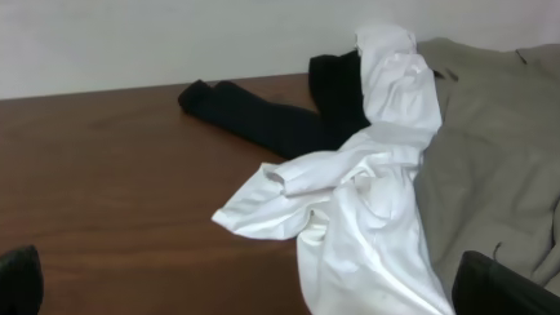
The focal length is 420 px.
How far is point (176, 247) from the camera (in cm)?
33.5
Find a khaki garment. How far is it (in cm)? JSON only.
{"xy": [523, 183], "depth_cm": 30.5}
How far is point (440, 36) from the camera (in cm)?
61.7
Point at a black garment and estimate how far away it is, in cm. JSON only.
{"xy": [271, 119], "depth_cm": 46.5}
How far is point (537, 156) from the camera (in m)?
0.319
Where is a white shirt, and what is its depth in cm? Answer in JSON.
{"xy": [368, 223], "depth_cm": 30.7}
